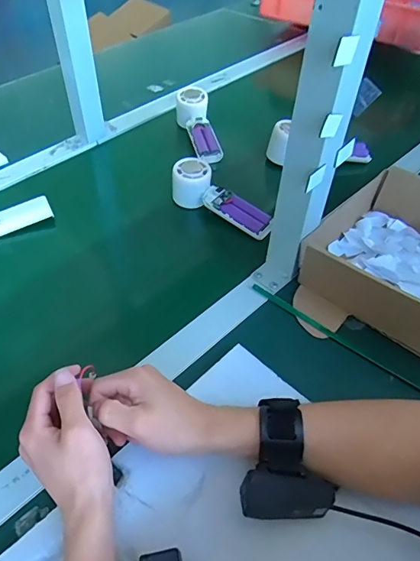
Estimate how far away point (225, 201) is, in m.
0.594
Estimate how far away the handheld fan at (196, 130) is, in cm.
77.2
